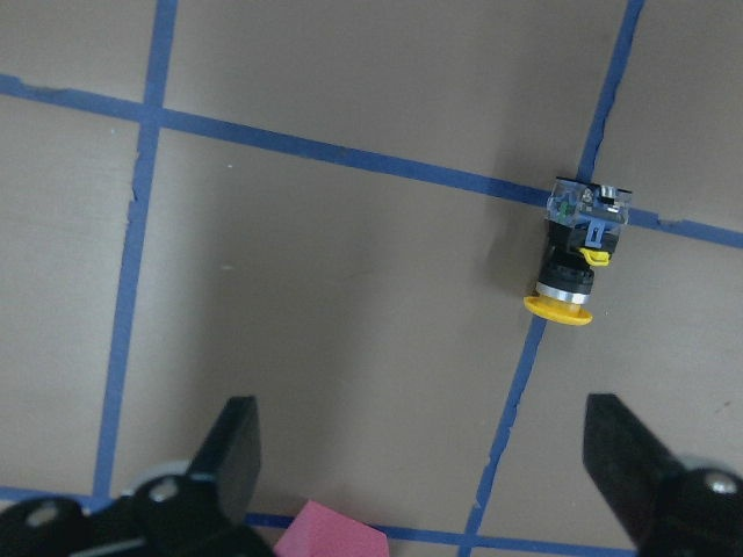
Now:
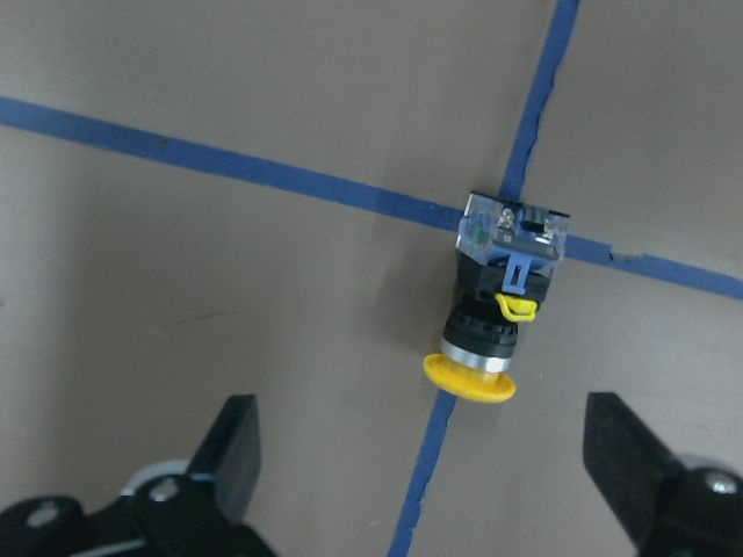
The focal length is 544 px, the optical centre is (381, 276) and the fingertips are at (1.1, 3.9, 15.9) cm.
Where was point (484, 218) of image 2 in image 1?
[571, 196]
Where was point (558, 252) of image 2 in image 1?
[624, 218]
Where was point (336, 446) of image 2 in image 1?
[456, 365]
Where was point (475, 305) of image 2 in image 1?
[565, 257]
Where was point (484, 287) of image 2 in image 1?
[573, 243]
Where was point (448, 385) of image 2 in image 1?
[546, 313]
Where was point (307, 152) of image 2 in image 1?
[440, 155]
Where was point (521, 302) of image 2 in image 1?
[599, 253]
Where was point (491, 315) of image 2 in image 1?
[577, 263]
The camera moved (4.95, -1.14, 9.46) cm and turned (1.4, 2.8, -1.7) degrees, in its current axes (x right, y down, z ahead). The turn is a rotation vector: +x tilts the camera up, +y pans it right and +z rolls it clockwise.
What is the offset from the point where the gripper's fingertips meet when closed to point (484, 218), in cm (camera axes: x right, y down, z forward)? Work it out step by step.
In image 1: (571, 196)
Lens distortion: small
Corrected for the turn = (571, 196) rotated by (-1.4, -2.8, 1.7) degrees = (543, 216)
Parallax in x = 543 − 484 = 59 px
Pixels from centre = 543 − 381 = 162 px
Depth = (focal length × move right − pixels from centre × move ahead) ÷ parallax = (544 × 4.95 − 162 × 9.46) ÷ 59 = (2692.8 − 1532.52) ÷ 59 = 1160.28 ÷ 59 = 19.7 cm
Right of the camera = (x − centre x) × depth ÷ focal length = (484 − 381) × 19.7 ÷ 544 = 3.7 cm
Down from the camera = (y − centre y) × depth ÷ focal length = (218 − 276) × 19.7 ÷ 544 = -2.1 cm
Offset = (right, down, depth) − fingertips = (3.7, -2.1, 19.7) − (1.1, 3.9, 15.9) = (2.6, -6.0, 3.8) cm
Between the fingers? no
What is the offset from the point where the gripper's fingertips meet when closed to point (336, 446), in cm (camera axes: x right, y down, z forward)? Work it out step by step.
In image 1: (456, 365)
Lens distortion: small
Corrected for the turn = (456, 365) rotated by (-1.4, -2.8, 1.7) degrees = (426, 380)
Parallax in x = 426 − 336 = 90 px
Pixels from centre = 426 − 381 = 45 px
Depth = (focal length × move right − pixels from centre × move ahead) ÷ parallax = (544 × 4.95 − 45 × 9.46) ÷ 90 = (2692.8 − 425.7) ÷ 90 = 2267.1 ÷ 90 = 25.2 cm
Right of the camera = (x − centre x) × depth ÷ focal length = (336 − 381) × 25.2 ÷ 544 = -2.1 cm
Down from the camera = (y − centre y) × depth ÷ focal length = (446 − 276) × 25.2 ÷ 544 = 7.9 cm
Offset = (right, down, depth) − fingertips = (-2.1, 7.9, 25.2) − (1.1, 3.9, 15.9) = (-3.2, 4.0, 9.3) cm
Between the fingers? no
